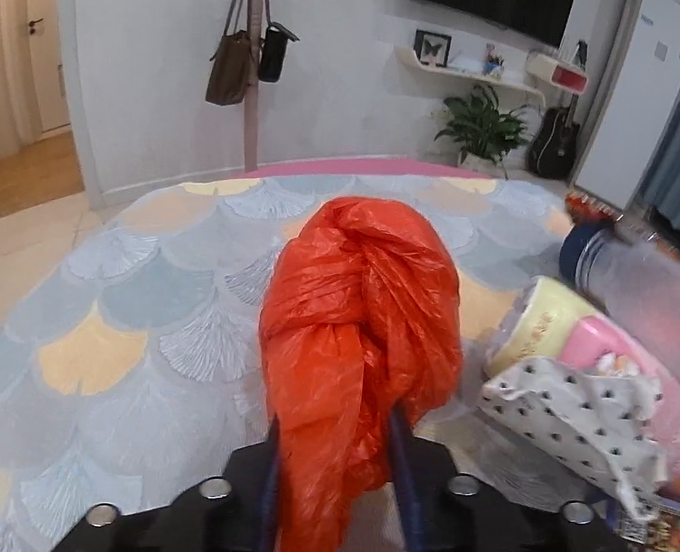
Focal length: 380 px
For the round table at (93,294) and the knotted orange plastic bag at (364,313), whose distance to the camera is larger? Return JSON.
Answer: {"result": "round table"}
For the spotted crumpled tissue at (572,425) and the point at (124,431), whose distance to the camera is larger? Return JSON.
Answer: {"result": "point at (124,431)"}
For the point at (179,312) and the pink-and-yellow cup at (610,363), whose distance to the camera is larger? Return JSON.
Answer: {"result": "point at (179,312)"}
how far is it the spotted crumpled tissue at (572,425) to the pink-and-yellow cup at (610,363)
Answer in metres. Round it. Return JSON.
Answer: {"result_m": 0.03}
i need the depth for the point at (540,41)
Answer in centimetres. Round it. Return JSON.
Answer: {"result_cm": 162}
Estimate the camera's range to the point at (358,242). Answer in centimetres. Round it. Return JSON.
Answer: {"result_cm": 12}
